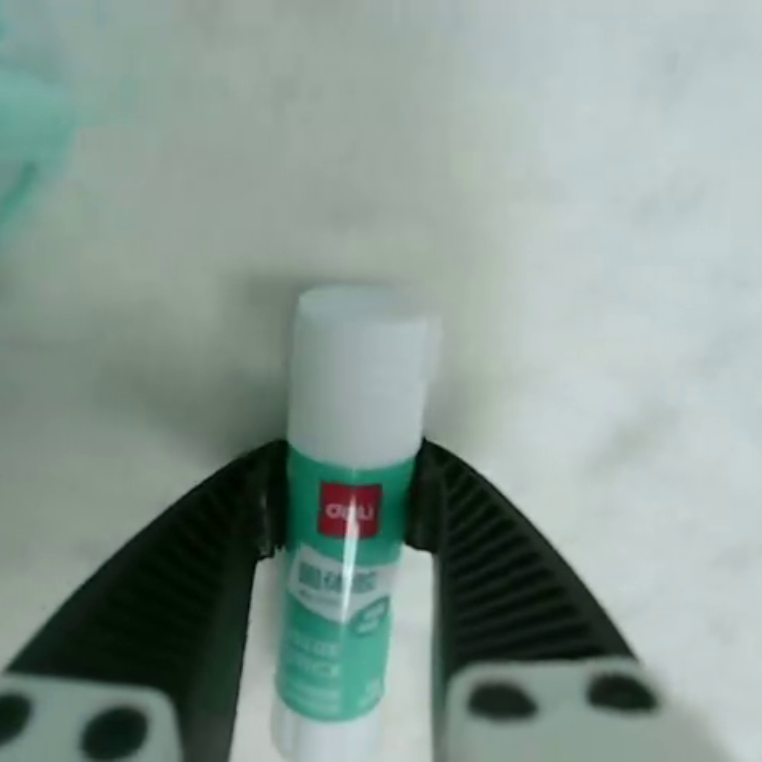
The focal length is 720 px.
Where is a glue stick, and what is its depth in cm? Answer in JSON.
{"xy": [353, 373], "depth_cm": 11.7}
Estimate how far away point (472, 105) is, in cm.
11.2
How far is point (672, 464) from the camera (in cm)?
13.4
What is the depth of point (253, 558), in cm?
11.6
